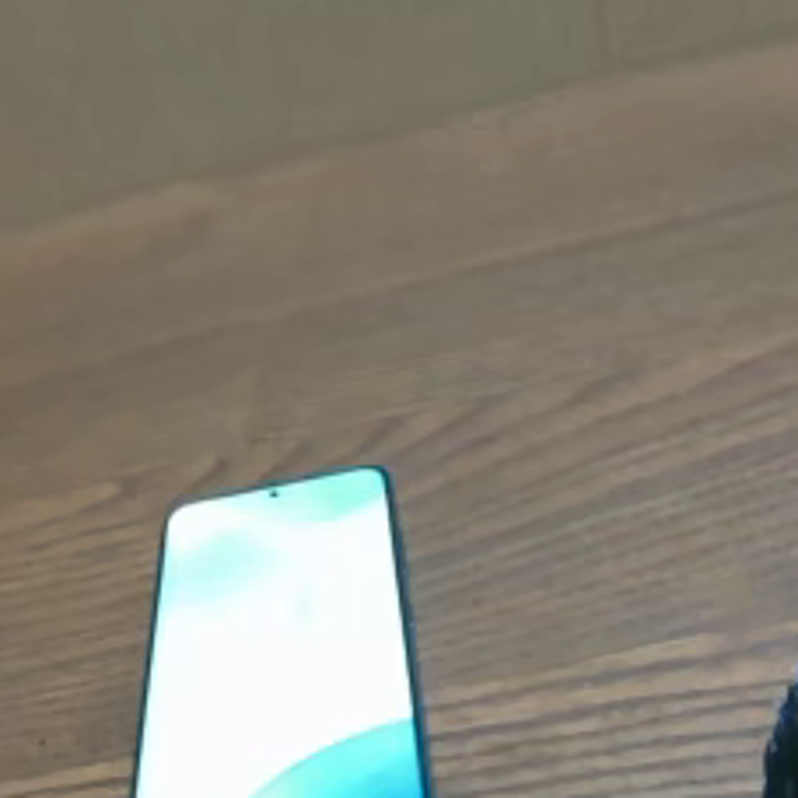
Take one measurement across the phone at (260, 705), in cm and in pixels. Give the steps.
Physical span: about 7.4 cm
Edges: (145, 705), (418, 705)
Span in pixels = 418 - 145 = 273 px
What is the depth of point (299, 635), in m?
0.31
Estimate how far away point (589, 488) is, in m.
0.35
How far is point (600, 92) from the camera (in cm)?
58.7
